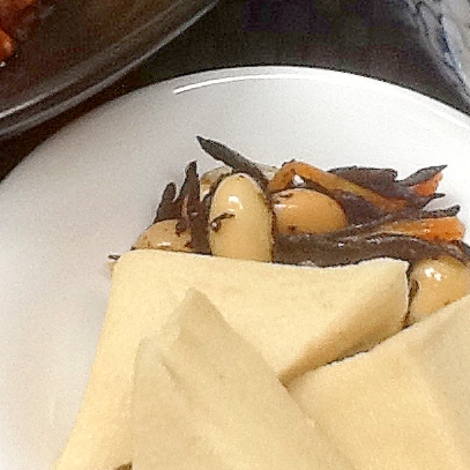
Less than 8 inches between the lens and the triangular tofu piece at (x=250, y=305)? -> no
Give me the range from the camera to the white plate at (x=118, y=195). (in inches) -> 12.5
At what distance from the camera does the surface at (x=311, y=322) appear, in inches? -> 11.1
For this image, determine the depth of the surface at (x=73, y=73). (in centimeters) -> 30.1
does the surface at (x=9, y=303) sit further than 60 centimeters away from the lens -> no
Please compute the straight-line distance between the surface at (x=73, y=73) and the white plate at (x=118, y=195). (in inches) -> 1.1
